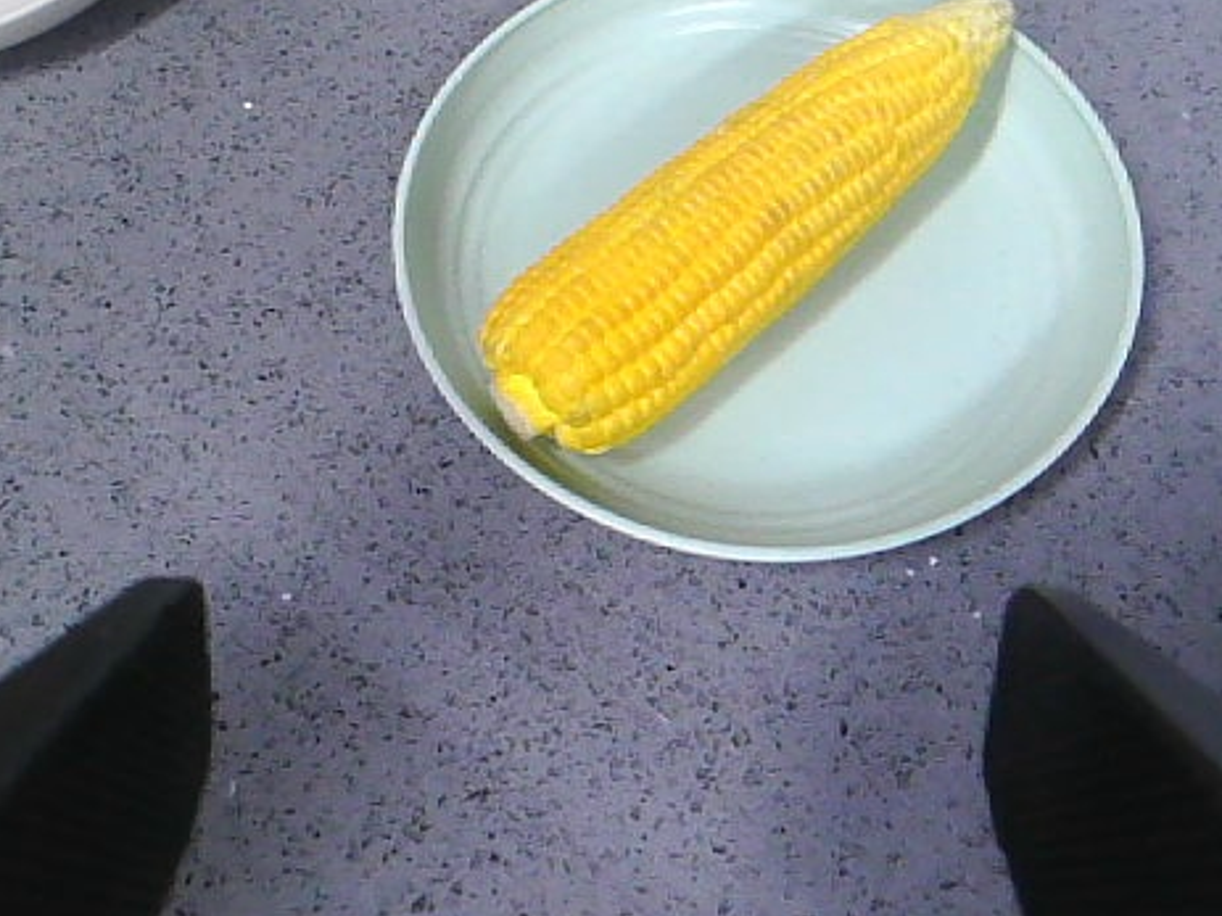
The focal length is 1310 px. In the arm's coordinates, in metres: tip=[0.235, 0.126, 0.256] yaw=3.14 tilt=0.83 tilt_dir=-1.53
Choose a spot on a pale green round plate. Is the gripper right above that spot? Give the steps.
Pale green round plate: pixel (962, 347)
Spot straight below the gripper: (626, 853)
Gap right in the image ≈ 0.081 m
Gap up in the image ≈ 0.117 m
Image right, in the arm's axes = (cos(yaw), sin(yaw)) = (cos(3.14), sin(3.14)) = (-1.000, 0.002)
Image up, in the arm's axes = (-sin(yaw), cos(yaw)) = (-0.002, -1.000)
Move = gap right · image right + gap up · image up = 0.081 · (-1.000, 0.002) + 0.117 · (-0.002, -1.000) = (-0.081, -0.117) m
New position = tip + move = (0.235, 0.126) + (-0.081, -0.117) = (0.154, 0.009) m
Distance to move = √((-0.081)² + (-0.117)²) = 0.142 m
Lined up (within 0.02 m)? 0.142 ≥ 0.02, so no
